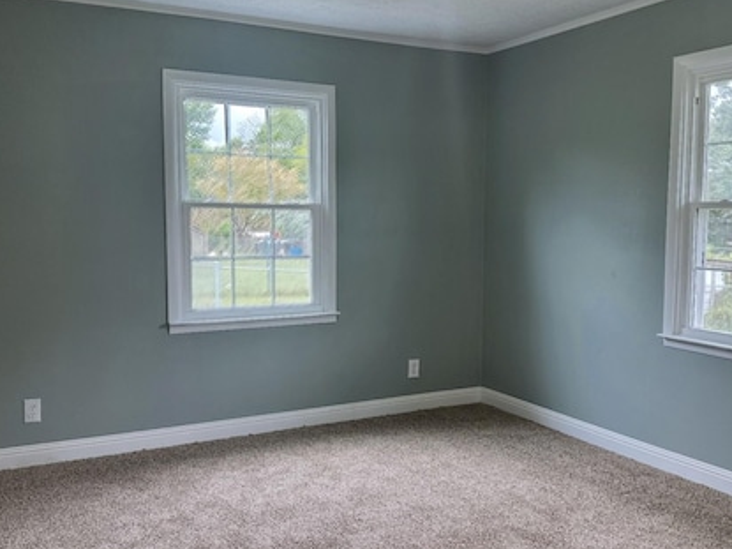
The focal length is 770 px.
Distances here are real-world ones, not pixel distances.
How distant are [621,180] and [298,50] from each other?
6.68ft

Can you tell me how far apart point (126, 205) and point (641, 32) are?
2889 mm

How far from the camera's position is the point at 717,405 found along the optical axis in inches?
143

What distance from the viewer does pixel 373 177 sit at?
16.1 feet

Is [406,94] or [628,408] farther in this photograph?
[406,94]

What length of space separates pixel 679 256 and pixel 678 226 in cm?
15

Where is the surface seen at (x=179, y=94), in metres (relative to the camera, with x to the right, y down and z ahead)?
(-1.03, -0.99, 4.33)

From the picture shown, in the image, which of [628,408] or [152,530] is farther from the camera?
[628,408]

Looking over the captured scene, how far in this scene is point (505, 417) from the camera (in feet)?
16.2

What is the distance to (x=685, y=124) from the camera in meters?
3.75

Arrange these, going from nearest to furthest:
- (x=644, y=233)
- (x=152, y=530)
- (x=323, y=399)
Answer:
(x=152, y=530)
(x=644, y=233)
(x=323, y=399)

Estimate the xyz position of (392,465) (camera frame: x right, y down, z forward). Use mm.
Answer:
(143, 1010, 4066)

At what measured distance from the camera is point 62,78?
4.08 meters

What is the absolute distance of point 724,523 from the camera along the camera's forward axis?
3.23 meters

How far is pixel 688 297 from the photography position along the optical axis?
3.81 meters

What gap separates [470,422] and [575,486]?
1203mm

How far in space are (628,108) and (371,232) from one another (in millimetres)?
1741

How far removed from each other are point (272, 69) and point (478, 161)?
1541mm

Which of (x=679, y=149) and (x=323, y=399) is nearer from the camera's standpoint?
(x=679, y=149)

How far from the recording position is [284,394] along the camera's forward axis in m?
4.74

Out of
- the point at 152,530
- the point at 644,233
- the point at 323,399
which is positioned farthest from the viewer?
the point at 323,399

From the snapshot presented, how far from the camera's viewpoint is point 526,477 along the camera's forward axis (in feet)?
12.6

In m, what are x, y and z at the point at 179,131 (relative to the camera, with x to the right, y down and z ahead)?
(-1.03, -0.79, 4.34)
